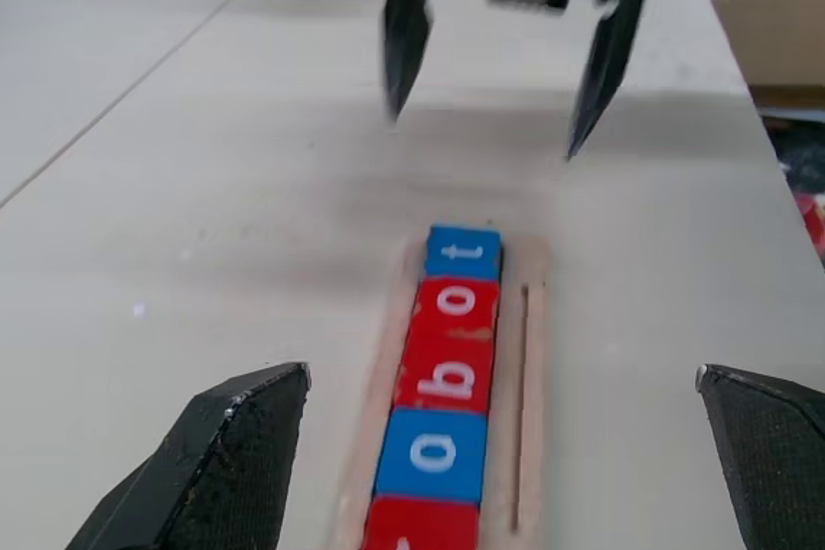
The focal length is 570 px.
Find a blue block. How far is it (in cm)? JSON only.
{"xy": [431, 459], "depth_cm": 17.2}
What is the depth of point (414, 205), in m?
0.268
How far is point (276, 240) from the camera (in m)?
0.248
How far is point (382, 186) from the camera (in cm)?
27.7
